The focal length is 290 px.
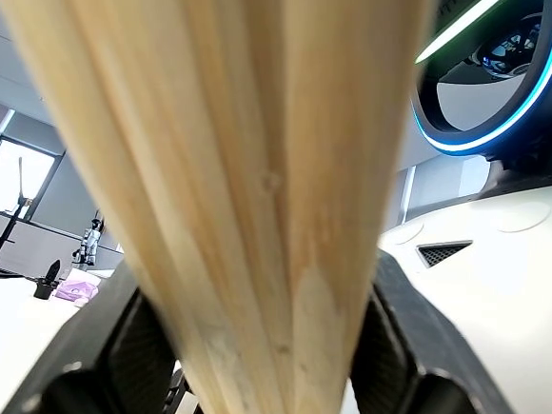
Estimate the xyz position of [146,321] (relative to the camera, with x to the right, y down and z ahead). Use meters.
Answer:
(-0.027, 0.024, 0.058)

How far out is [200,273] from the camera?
0.163 ft

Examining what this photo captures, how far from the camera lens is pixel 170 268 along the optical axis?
2.01 inches

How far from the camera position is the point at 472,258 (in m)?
0.134

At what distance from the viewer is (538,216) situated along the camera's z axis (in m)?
0.132

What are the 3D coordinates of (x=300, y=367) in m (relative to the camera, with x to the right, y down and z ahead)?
(0.005, 0.033, 0.057)

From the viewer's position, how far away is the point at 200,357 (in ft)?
0.199

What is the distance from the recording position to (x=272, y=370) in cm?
5.8

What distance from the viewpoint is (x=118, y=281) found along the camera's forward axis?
0.061 m

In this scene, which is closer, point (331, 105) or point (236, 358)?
point (331, 105)

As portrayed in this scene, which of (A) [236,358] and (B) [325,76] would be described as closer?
(B) [325,76]

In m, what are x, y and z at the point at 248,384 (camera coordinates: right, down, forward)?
(-0.006, 0.039, 0.061)

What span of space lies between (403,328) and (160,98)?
0.184 feet

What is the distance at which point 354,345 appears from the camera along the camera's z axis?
0.060m

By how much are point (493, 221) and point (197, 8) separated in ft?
0.540

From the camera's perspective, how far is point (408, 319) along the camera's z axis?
56 millimetres

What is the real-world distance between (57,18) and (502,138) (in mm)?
218

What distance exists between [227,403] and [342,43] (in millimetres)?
78

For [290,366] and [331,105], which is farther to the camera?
[290,366]

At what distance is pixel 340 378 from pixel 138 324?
0.044 meters

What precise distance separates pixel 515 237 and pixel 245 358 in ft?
0.436
